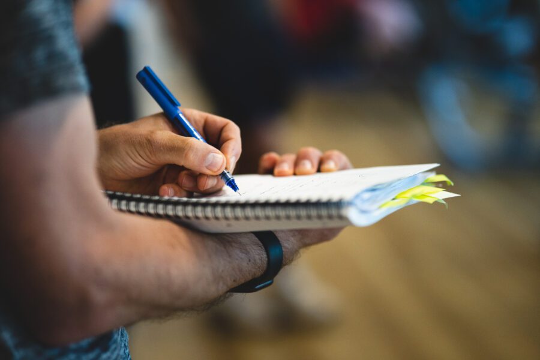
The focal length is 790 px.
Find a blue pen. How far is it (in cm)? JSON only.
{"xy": [174, 111], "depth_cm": 74.8}
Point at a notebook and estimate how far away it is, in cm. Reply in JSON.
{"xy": [290, 200], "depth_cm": 58.6}
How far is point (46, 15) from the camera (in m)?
0.52
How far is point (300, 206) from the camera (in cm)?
57.6
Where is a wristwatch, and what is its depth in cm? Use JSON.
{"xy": [270, 263], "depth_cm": 67.7}
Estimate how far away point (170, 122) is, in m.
0.77
